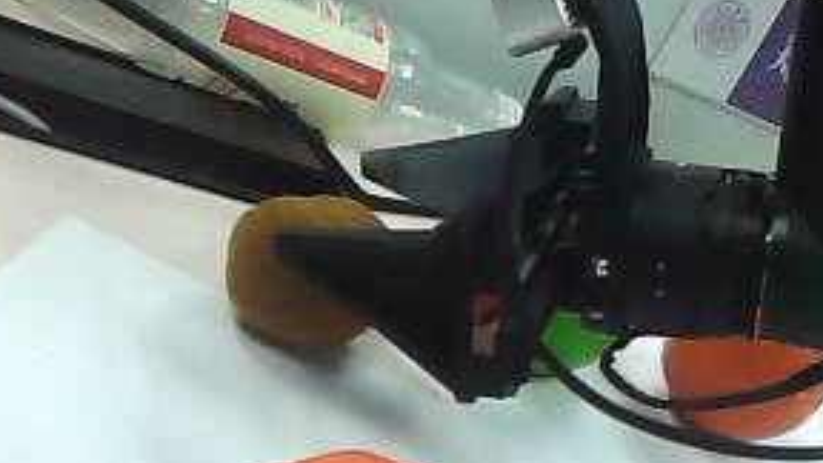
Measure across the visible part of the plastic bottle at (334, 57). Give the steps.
Real span ≈ 6.2 cm
Edge pixels: (301, 113), (363, 10)
Span in pixels = √((363 − 301)² + (113 − 10)²) = 120 px
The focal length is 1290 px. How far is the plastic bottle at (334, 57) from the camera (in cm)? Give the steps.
Depth = focal length × real span / span in pixels = 1290 × 6.2 / 120 = 66.7 cm
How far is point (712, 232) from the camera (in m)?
0.411
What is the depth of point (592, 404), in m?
0.549
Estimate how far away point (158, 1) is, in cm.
62.0
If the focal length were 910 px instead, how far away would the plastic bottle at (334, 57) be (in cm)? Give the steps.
Depth = focal length × real span / span in pixels = 910 × 6.2 / 120 = 47.0 cm
